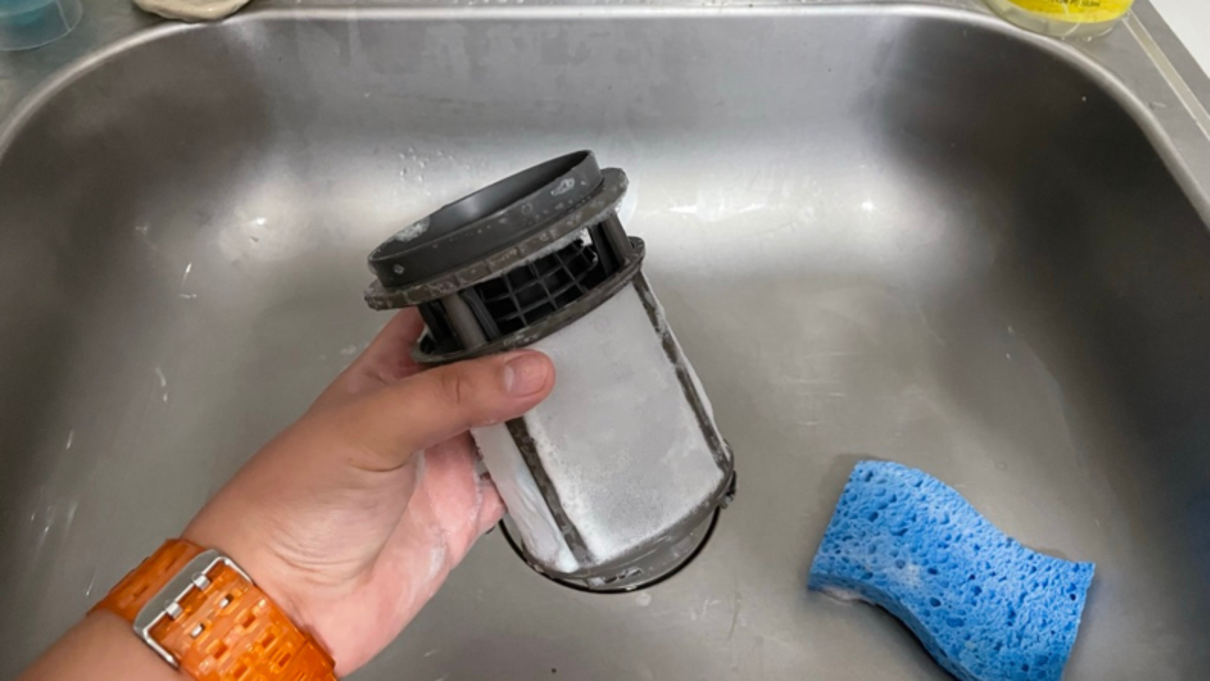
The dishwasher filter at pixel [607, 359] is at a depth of 28.3 cm.
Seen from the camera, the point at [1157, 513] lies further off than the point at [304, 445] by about 9.2 cm.
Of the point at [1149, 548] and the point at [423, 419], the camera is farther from the point at [1149, 548].
